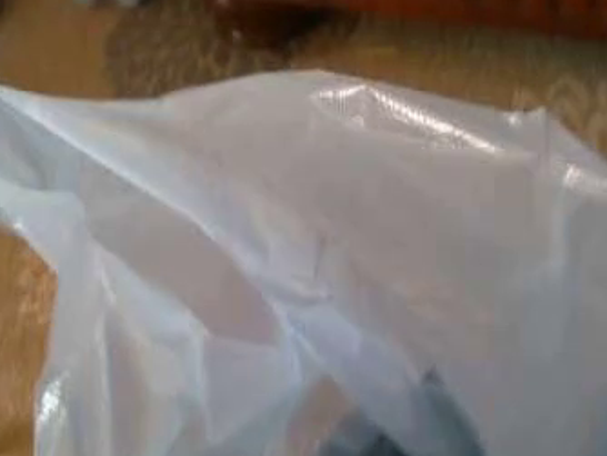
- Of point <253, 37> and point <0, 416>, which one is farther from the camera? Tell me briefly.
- Point <253, 37> is deeper.
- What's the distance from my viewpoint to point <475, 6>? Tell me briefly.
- The depth is 66.7 cm.
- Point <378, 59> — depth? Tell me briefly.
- Close to 82.1 cm.
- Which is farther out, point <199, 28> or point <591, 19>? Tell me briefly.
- Point <199, 28>, I'd say.
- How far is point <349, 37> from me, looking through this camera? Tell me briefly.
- Its depth is about 86.2 cm.
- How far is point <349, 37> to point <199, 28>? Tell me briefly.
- About 25.5 cm, straight-line.
